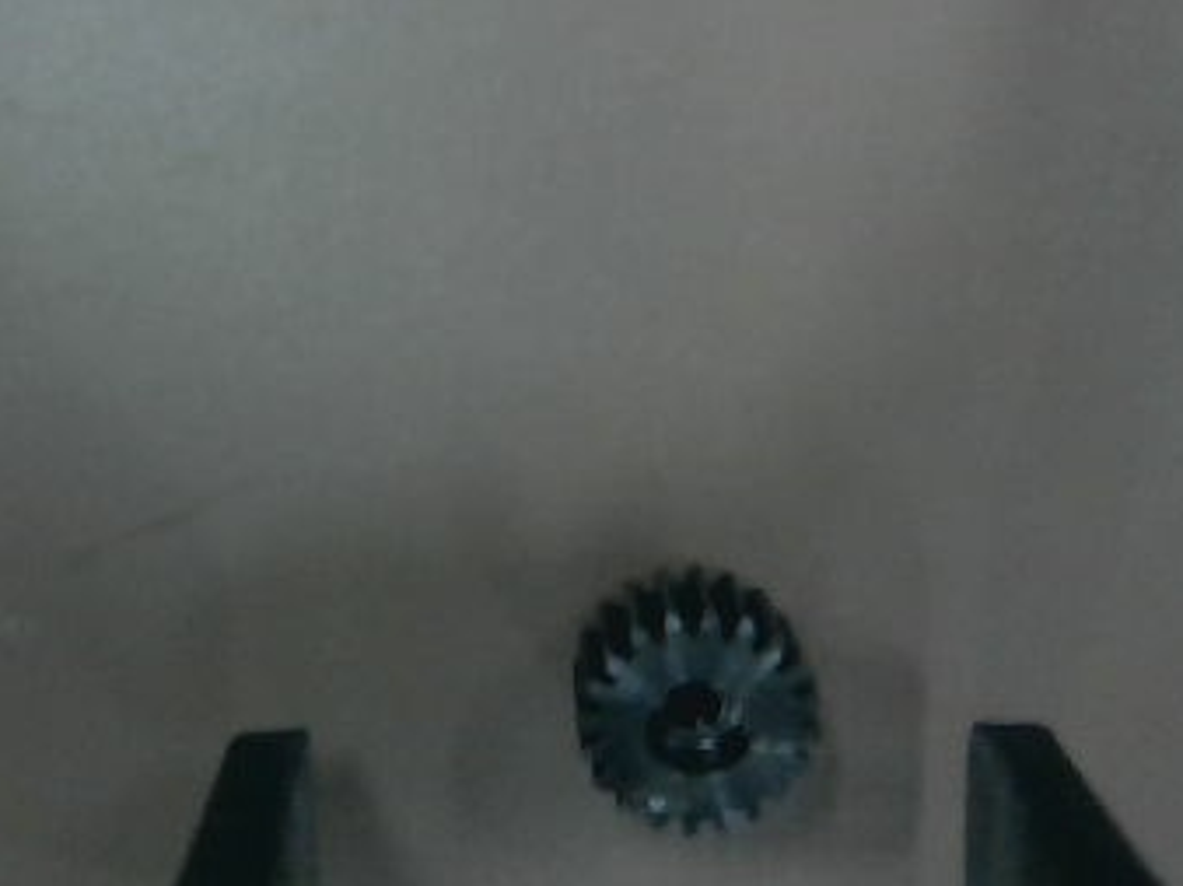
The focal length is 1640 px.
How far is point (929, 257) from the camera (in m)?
0.158
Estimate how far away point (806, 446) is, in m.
0.162
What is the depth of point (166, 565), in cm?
16.5
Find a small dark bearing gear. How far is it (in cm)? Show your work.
Pixel: (698, 705)
Endpoints: (684, 573), (707, 824)
Apparent span = √((707 − 684)² + (824 − 573)²) = 252 px
Actual span ≈ 2.7 cm
Distance from the camera = focal length × actual span ÷ apparent span = 1640 × 2.7 ÷ 252 = 17.6 cm
